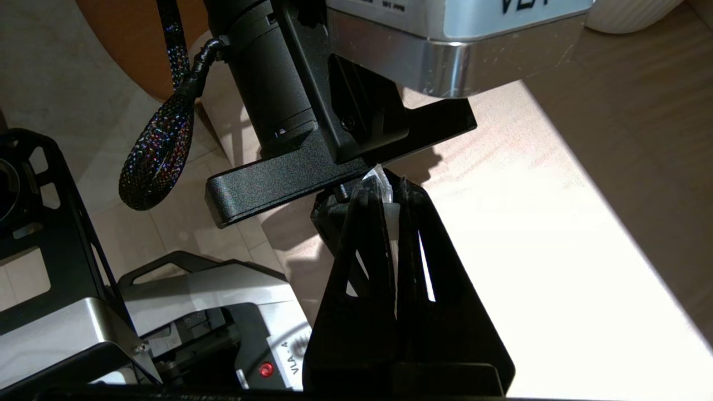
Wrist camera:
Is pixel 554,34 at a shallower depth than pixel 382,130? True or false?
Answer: true
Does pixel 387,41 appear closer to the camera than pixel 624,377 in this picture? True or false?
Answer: true
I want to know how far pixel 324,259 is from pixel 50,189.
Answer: 0.403 meters
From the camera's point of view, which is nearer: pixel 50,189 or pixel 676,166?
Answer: pixel 676,166
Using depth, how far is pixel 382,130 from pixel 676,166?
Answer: 0.243 meters
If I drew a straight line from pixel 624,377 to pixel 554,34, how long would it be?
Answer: 0.232 meters
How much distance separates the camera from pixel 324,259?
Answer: 0.237 meters
